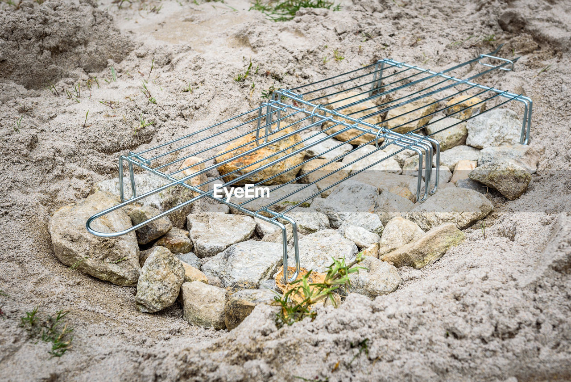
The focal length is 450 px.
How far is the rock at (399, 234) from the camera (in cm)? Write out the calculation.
Edge pixels: (378, 253), (424, 232)
True size ≈ 26.0 cm
Size in pixels = √((424 - 378)² + (253 - 232)²) = 51 px
Depth = focal length × true size / size in pixels = 450 × 26.0 / 51 = 229.4 cm
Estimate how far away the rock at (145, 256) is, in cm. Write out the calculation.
Edge pixels: (153, 247), (140, 267)
True size ≈ 11.7 cm
Size in pixels = √((153 - 140)² + (267 - 247)²) = 24 px
Depth = focal length × true size / size in pixels = 450 × 11.7 / 24 = 219.4 cm
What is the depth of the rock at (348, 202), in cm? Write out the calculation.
Edge pixels: (310, 207), (378, 194)
True size ≈ 40.6 cm
Size in pixels = √((378 - 310)² + (207 - 194)²) = 69 px
Depth = focal length × true size / size in pixels = 450 × 40.6 / 69 = 264.8 cm
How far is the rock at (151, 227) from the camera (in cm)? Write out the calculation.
Edge pixels: (136, 206), (148, 242)
True size ≈ 19.4 cm
Size in pixels = √((148 - 136)² + (242 - 206)²) = 38 px
Depth = focal length × true size / size in pixels = 450 × 19.4 / 38 = 229.7 cm
